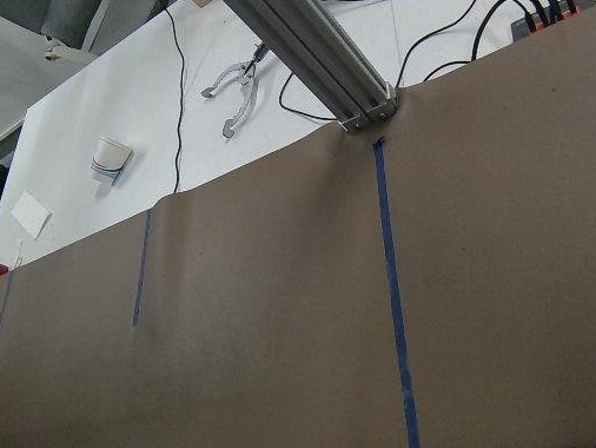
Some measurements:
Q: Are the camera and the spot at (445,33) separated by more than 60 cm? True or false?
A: true
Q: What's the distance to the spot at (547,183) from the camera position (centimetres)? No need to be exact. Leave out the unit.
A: 50
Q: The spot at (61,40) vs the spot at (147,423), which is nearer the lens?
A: spot at (147,423)
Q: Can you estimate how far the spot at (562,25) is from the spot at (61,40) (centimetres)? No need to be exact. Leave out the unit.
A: 223
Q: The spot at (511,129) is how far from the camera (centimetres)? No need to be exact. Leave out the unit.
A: 54
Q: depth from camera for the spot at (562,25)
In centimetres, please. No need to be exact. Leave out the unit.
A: 56
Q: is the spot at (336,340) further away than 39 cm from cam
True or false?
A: true
